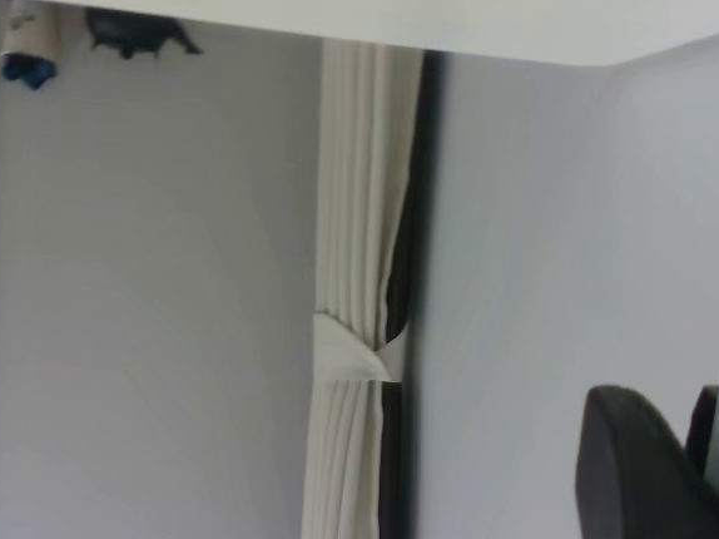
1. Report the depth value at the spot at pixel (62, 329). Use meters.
Estimated at 1.481 m.
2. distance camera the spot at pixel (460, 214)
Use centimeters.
Its depth is about 106.2 cm.
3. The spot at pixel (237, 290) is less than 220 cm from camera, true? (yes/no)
Yes.
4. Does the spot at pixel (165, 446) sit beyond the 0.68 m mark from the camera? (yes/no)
Yes.
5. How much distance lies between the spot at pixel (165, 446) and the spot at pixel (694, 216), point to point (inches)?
That's roughly 47.9 in.
